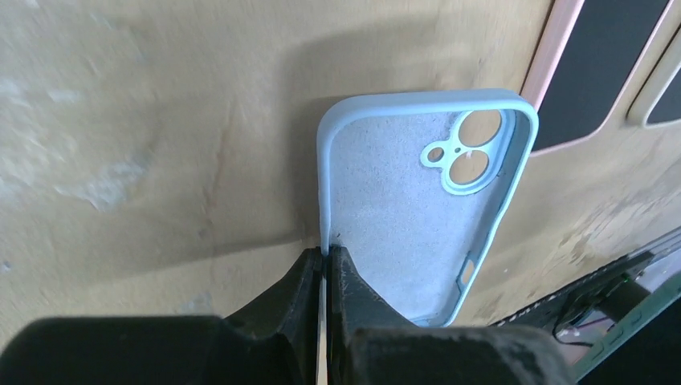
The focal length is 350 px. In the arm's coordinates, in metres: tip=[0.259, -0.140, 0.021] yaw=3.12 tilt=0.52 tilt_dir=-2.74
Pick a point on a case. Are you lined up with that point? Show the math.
Case: pixel (401, 209)
Spot straight below the gripper: (314, 233)
Offset right in the image ≈ 0.033 m
Offset up in the image ≈ 0.016 m
Image right, in the arm's axes = (cos(yaw), sin(yaw)) = (cos(3.12), sin(3.12)) = (-1.000, 0.022)
Image up, in the arm's axes = (-sin(yaw), cos(yaw)) = (-0.022, -1.000)
Move = offset right × image right + offset up × image up = 0.033 × (-1.000, 0.022) + 0.016 × (-0.022, -1.000) = (-0.033, -0.015) m
Goal = tip + move = (0.259, -0.140) + (-0.033, -0.015) = (0.226, -0.155) m
Distance to move = √((-0.033)² + (-0.015)²) = 0.036 m
Lined up (within 0.02 m)? 0.036 ≥ 0.02, so no
